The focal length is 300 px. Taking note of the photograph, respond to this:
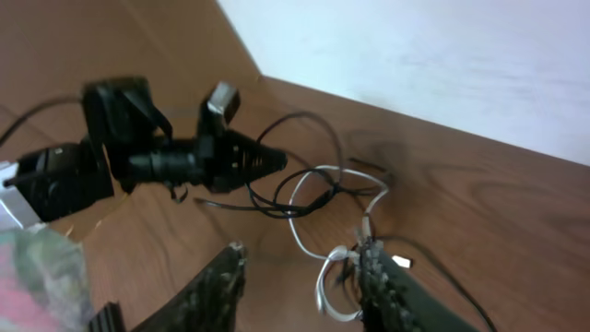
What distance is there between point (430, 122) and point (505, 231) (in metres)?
0.26

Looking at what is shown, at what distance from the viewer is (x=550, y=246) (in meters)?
0.39

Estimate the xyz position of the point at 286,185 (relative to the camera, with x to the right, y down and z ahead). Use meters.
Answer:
(-0.014, 0.048, 0.678)

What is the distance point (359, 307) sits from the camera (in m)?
0.45

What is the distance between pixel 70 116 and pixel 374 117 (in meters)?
0.80

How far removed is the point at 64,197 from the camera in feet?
0.98

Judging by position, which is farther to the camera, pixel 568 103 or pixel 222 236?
pixel 222 236

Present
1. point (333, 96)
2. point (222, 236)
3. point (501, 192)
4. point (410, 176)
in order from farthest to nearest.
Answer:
point (333, 96), point (222, 236), point (410, 176), point (501, 192)

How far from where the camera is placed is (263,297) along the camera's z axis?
529 mm

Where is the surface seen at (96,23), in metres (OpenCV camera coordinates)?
(-0.501, -0.361, 0.758)

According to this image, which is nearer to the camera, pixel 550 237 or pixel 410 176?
pixel 550 237

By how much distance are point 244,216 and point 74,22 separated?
63.9 centimetres

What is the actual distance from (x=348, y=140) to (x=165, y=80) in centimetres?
59.9

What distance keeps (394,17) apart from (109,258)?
0.88 m

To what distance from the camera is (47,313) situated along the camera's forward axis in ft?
3.14

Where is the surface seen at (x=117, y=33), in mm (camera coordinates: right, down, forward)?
(-467, -350, 793)

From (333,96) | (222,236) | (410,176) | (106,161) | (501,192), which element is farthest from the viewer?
(333,96)

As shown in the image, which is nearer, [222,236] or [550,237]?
[550,237]

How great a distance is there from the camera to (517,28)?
14.30 inches

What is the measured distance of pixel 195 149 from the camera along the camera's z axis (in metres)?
0.33

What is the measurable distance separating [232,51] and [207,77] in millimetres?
123

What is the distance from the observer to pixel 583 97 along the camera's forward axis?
14.53 inches

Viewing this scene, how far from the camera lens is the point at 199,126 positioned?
33.8 centimetres
